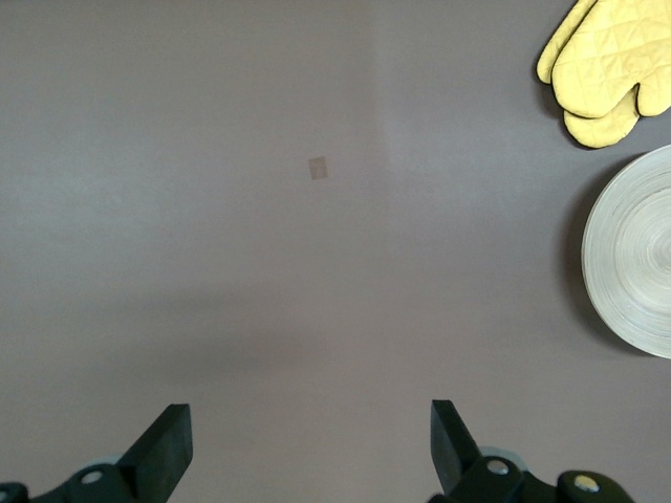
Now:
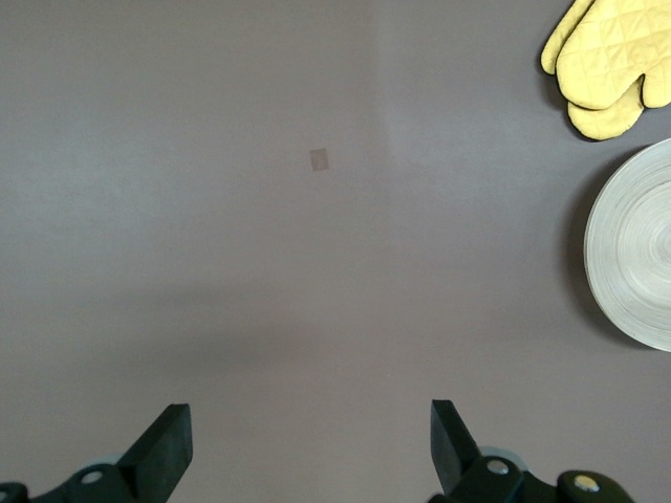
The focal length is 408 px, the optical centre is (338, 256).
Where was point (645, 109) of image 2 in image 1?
[640, 117]
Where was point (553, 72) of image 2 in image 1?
[548, 82]
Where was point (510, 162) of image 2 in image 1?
[507, 170]
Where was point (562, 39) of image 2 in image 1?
[557, 49]
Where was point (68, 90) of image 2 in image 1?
[70, 100]
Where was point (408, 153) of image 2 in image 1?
[406, 161]
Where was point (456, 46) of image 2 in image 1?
[453, 56]
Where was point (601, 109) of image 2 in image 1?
[597, 117]
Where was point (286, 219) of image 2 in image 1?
[285, 227]
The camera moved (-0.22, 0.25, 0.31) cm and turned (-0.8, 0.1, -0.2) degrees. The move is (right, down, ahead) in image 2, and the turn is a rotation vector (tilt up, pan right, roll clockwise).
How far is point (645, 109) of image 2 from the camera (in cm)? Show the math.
Same point in image 1: (640, 117)
Lens distortion: small
Corrected for the turn = (640, 117) rotated by (0.8, -0.1, 0.2) degrees = (641, 112)
Shift in x = 641 - 645 = -4 px, too small to triangulate
Estimated depth ~ 56.6 cm
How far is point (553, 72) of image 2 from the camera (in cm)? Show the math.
Same point in image 1: (548, 82)
Lens distortion: small
Corrected for the turn = (548, 82) rotated by (0.8, -0.1, 0.2) degrees = (549, 76)
Shift in x = 549 - 553 = -4 px, too small to triangulate
Estimated depth ~ 55.1 cm
